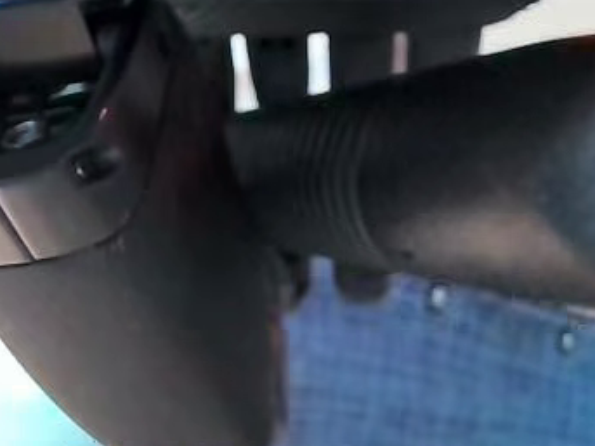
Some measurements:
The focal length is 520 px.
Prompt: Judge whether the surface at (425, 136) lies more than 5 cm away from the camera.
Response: Yes.

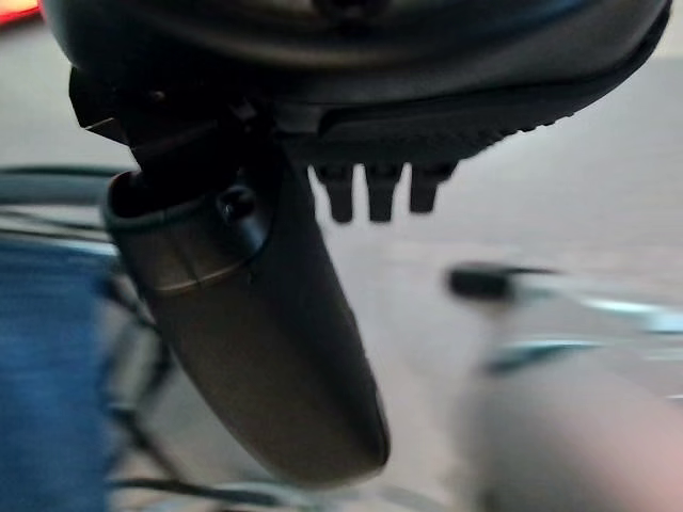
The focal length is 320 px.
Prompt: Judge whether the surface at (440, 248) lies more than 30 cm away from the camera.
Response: Yes.

